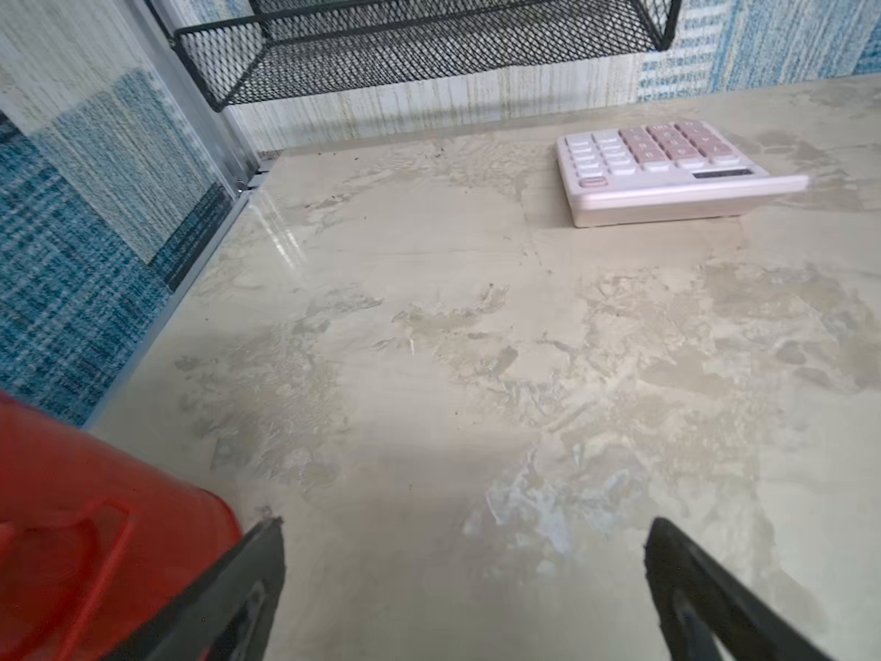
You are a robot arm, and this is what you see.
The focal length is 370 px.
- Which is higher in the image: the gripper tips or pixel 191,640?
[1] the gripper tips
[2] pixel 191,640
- 1
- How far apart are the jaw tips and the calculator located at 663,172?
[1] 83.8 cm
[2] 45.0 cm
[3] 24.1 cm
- 3
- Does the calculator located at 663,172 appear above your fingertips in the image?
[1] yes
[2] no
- 1
